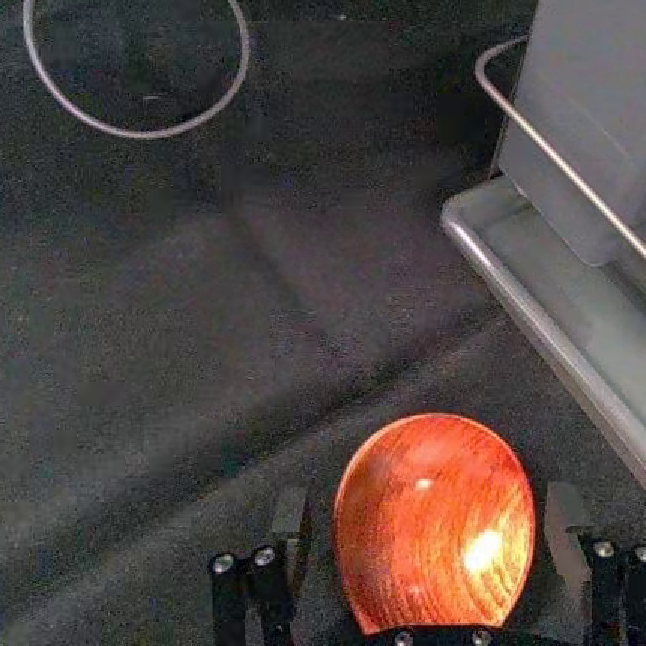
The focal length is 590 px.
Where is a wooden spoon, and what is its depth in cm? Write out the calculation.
Pixel: (434, 499)
Edges: (334, 529), (533, 515)
Size in the image = √((533 − 334)² + (529 − 515)²) = 199 px
True size ≈ 6.1 cm
Depth = focal length × true size ÷ size in the image = 590 × 6.1 ÷ 199 = 18.1 cm
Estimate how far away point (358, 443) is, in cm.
21.6
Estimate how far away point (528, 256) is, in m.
0.25
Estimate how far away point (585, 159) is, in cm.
18.9
